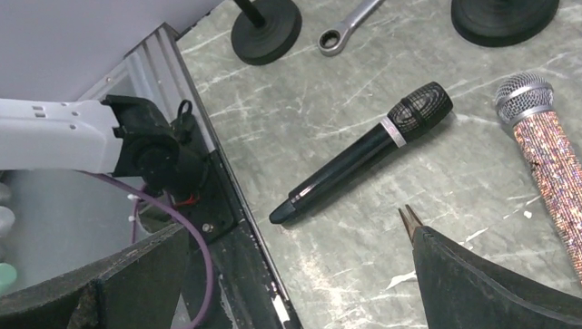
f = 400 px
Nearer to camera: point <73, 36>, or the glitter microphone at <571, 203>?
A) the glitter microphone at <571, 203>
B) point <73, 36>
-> A)
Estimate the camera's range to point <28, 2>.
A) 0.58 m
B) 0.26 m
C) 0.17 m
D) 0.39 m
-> A)
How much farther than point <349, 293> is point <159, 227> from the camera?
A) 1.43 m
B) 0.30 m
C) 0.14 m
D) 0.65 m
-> C)
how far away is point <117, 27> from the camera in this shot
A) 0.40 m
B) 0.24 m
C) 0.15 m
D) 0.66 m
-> D)
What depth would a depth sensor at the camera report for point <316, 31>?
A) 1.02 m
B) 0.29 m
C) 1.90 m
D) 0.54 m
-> D)
